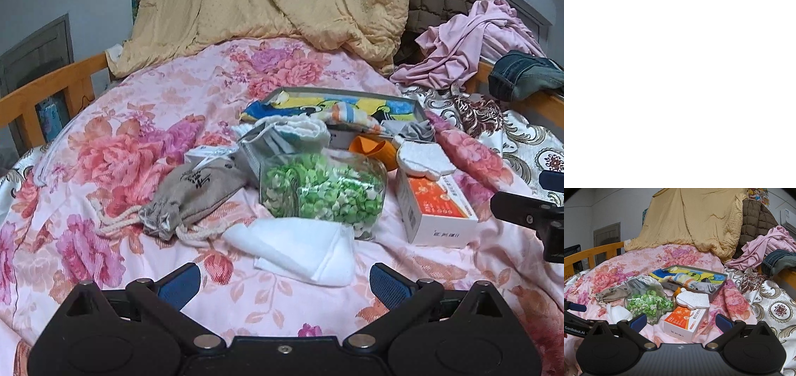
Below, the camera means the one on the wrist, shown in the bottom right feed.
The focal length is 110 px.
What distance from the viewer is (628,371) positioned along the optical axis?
1.28 inches

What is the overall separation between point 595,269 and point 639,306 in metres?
0.40

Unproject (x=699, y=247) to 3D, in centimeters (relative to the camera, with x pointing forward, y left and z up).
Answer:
(81.2, -14.5, 32.6)

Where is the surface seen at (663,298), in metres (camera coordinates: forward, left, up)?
(0.343, 0.057, -0.033)

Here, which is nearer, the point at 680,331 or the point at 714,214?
the point at 680,331

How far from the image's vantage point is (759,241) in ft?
1.57

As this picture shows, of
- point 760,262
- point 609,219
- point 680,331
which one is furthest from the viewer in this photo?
point 609,219

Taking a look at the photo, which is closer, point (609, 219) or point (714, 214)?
point (714, 214)

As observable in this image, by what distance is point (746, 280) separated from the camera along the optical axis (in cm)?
39.7

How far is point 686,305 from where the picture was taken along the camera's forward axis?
290 mm

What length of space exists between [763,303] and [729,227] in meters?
0.75

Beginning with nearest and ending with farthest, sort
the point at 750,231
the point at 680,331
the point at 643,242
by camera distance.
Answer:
1. the point at 680,331
2. the point at 750,231
3. the point at 643,242

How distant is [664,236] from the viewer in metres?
0.95

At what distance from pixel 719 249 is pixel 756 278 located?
48.5cm

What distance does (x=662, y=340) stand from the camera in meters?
0.23

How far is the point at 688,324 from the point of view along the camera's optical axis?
23.5cm

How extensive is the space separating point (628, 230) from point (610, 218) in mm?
569

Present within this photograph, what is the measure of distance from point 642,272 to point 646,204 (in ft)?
4.25

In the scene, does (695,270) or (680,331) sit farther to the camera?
(695,270)

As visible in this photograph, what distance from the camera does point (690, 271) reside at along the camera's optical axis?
0.65 m

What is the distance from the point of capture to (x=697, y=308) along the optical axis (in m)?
0.30

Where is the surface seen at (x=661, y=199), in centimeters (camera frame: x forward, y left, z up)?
(103.7, 26.2, 117.7)

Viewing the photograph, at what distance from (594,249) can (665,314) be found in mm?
702
